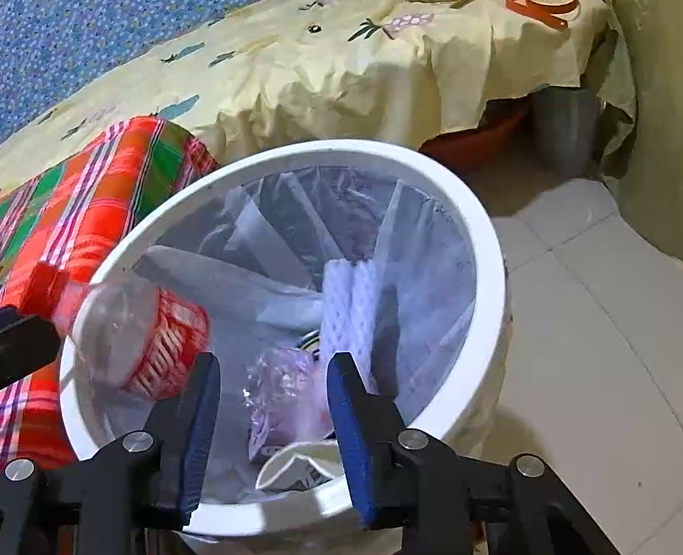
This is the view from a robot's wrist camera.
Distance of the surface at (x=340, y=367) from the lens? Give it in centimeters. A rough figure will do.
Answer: The surface at (x=340, y=367) sits about 11 centimeters away.
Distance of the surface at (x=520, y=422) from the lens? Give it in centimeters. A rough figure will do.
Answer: I'd say 58 centimeters.
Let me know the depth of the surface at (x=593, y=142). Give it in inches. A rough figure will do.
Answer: Around 31 inches.
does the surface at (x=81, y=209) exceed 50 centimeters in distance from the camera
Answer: no
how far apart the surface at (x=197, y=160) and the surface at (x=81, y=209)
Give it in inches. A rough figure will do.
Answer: I'd say 9 inches.
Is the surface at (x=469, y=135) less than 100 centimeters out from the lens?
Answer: yes
